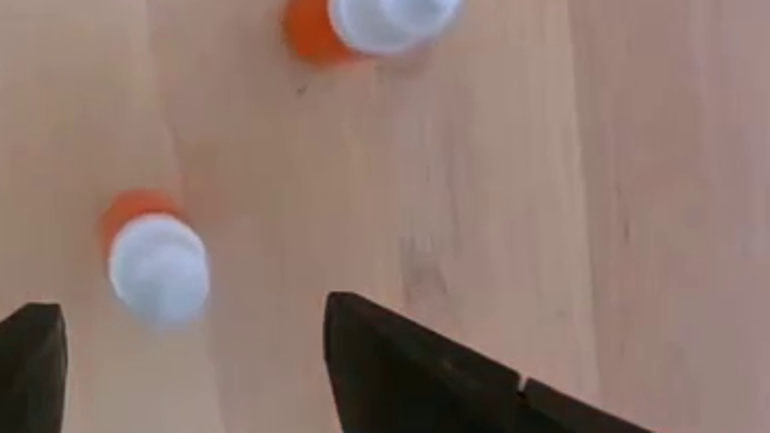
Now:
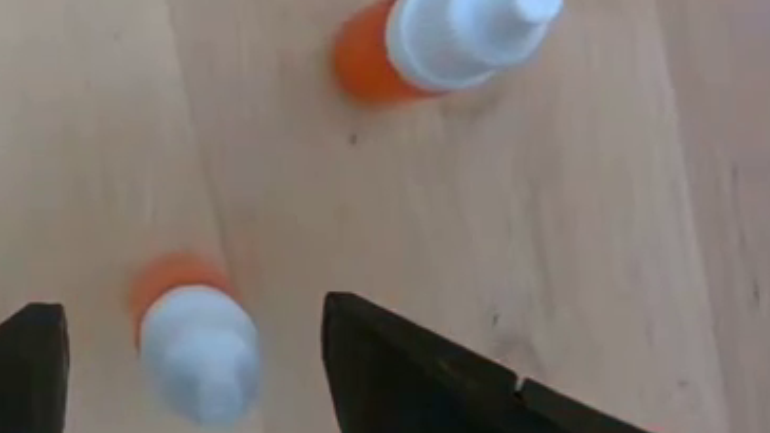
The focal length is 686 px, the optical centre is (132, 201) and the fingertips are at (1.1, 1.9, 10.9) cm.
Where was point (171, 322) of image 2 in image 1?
[137, 246]
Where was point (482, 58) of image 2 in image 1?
[405, 29]
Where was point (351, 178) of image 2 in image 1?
[297, 125]
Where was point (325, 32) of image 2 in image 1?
out of view
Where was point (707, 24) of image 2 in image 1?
[605, 1]
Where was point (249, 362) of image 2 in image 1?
[202, 277]
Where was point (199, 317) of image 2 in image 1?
[160, 242]
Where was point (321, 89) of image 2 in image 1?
[274, 47]
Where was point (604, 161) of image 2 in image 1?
[510, 118]
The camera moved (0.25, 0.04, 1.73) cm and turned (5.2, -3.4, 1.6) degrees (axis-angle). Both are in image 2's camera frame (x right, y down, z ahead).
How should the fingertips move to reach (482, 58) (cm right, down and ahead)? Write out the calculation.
Same point in image 1: (405, 29)
Lens distortion: small
With the camera's turn undone = (405, 29) rotated by (-5.2, 3.4, -1.6) degrees = (443, 82)
Parallax in x = 443 - 482 = -39 px
Pixels from centre = 443 - 132 = 311 px
Depth = (focal length * move right - pixels from centre * move ahead) / parallax = (686 * 0.25 - 311 * 1.73) / (-39) = (171.5 - 538.03) / (-39) = -366.53 / (-39) = 9.4 cm
Right of the camera = (x - centre x) * depth / focal length = (482 - 132) * 9.4 / 686 = 4.8 cm
Down from the camera = (y - centre y) * depth / focal length = (58 - 201) * 9.4 / 686 = -2.0 cm
From the fingertips = (right, down, depth) - fingertips = (4.8, -2.0, 9.4) - (1.1, 1.9, 10.9) = (3.7, -3.9, -1.5) cm
Between the fingers? no
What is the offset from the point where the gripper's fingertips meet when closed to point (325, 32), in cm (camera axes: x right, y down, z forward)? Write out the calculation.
Same point in image 1: out of view, so can't triangulate
Depth: about 12.7 cm
Right of the camera = (x - centre x) * depth / focal length = (325 - 132) * 12.7 / 686 = 3.6 cm
Down from the camera = (y - centre y) * depth / focal length = (32 - 201) * 12.7 / 686 = -3.1 cm
From the fingertips = (right, down, depth) - fingertips = (3.6, -3.1, 12.7) - (1.1, 1.9, 10.9) = (2.5, -5.0, 1.8) cm
Between the fingers? no
